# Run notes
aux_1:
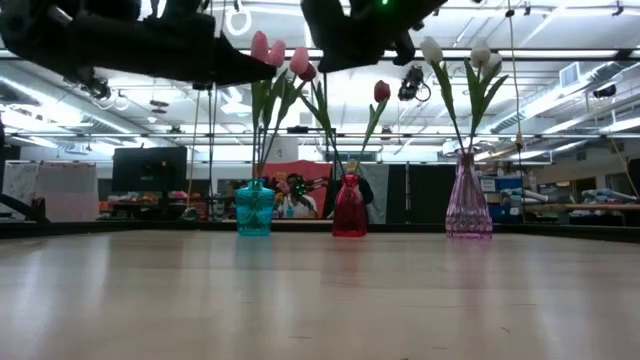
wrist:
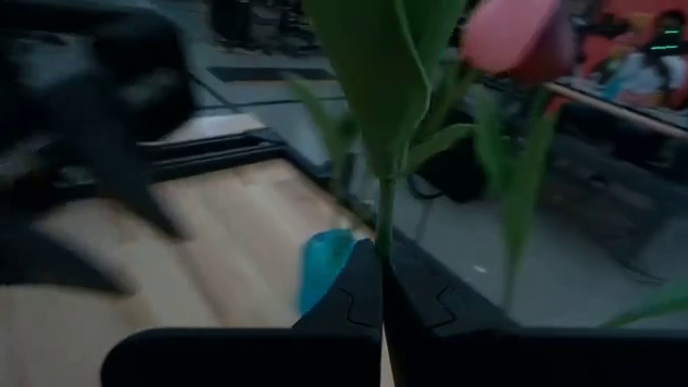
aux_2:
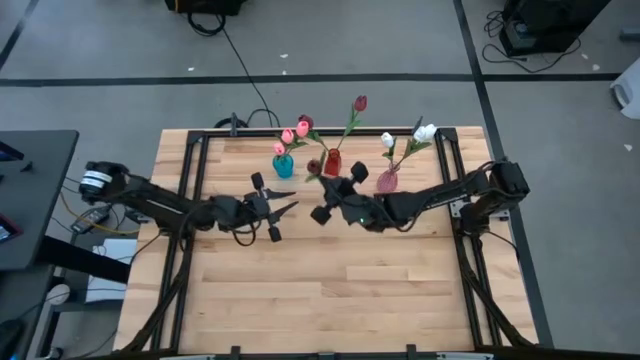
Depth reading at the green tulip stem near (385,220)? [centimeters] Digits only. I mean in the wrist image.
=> 10.1
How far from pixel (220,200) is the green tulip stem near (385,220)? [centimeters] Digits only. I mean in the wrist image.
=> 43.0
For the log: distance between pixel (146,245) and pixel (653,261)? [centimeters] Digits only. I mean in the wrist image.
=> 297.8
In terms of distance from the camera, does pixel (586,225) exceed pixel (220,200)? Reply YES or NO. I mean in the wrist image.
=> YES
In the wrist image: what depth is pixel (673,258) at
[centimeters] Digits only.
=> 238.1
